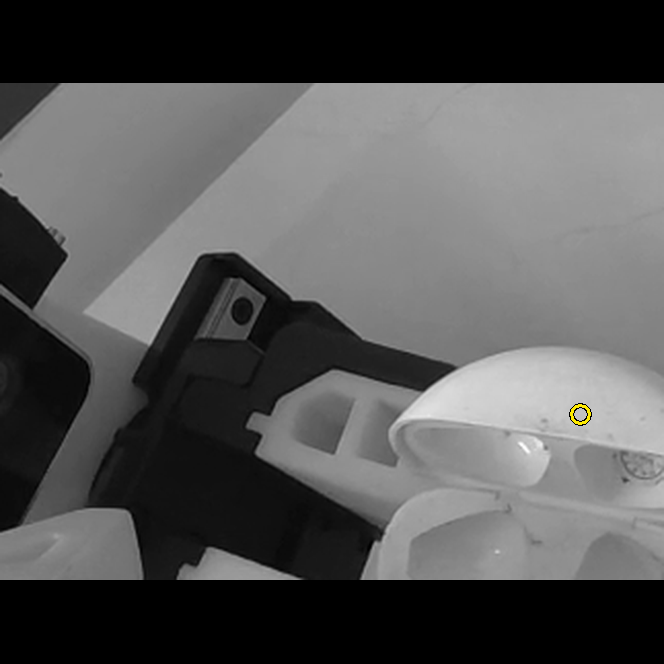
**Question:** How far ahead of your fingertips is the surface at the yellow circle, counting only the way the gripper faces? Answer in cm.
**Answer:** 1.1 centimeters.

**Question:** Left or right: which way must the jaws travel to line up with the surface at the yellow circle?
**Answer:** The surface at the yellow circle? right.

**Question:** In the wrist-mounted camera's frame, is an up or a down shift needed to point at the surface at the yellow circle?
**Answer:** Nudge it up.

